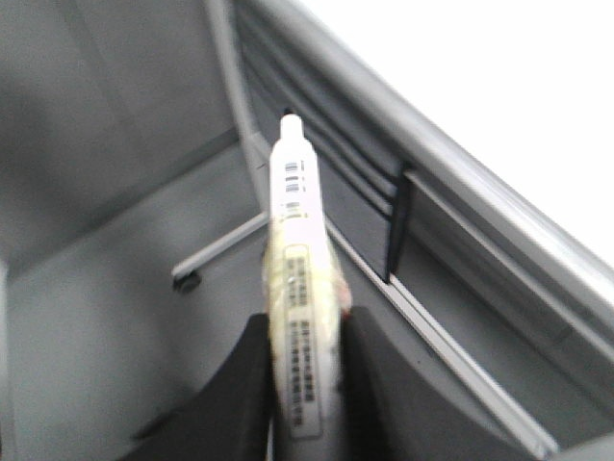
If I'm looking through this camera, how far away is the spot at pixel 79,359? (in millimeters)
1161

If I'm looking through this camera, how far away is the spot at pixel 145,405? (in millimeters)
1088

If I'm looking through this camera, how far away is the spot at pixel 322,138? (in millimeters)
604

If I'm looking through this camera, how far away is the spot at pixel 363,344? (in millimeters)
95

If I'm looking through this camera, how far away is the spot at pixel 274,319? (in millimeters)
103

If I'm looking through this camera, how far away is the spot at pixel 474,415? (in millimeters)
995

